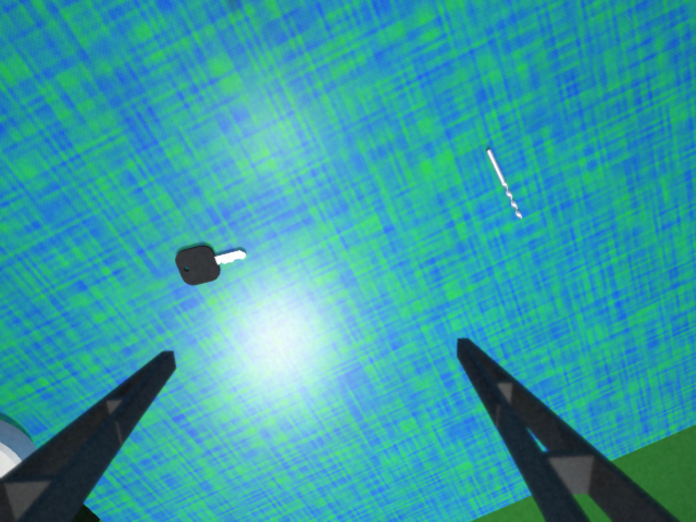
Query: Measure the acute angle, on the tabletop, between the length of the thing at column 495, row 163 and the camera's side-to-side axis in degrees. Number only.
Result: 58
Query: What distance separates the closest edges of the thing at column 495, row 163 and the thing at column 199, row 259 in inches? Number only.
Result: 7.4
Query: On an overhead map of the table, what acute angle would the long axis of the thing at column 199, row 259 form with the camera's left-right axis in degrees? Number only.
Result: 12
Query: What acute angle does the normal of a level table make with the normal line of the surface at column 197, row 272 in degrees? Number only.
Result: 0
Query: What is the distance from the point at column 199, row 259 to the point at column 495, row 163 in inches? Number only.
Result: 8.8
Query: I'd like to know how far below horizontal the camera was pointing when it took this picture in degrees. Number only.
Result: 67
